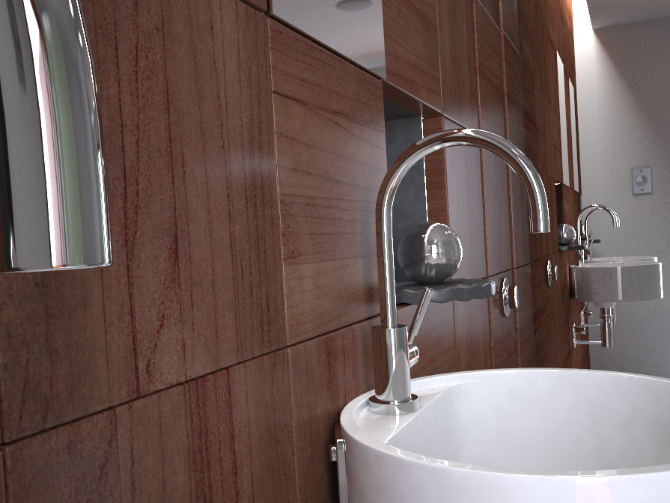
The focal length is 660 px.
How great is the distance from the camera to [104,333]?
42 cm

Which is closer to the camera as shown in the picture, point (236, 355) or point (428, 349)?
point (236, 355)

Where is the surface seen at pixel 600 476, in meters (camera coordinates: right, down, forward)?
(0.20, 0.17, 0.49)

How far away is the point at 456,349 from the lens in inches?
47.9

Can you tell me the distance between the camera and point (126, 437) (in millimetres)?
433

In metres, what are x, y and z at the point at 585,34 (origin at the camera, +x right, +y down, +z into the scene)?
(0.74, -0.64, 1.97)

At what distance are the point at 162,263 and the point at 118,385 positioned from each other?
0.09 m

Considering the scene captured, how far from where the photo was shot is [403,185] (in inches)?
49.1

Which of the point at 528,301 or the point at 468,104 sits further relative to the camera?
the point at 528,301

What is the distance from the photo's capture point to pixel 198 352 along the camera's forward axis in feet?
1.67

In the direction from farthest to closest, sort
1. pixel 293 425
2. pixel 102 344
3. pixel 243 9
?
pixel 293 425
pixel 243 9
pixel 102 344

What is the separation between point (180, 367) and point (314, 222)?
10.4 inches

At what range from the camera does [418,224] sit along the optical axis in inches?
41.1

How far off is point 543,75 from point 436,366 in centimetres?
126

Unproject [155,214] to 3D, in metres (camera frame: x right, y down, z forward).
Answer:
(-0.13, -0.03, 0.47)

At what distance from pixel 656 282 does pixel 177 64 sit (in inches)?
69.7

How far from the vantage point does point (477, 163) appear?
1458mm

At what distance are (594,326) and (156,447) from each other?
1.77m

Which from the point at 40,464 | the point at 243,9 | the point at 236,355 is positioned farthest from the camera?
the point at 243,9

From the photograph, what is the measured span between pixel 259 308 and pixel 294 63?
0.26 metres

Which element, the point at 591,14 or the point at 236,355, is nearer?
the point at 236,355

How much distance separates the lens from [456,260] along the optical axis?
1.02 metres

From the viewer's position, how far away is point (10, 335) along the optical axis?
1.17 feet
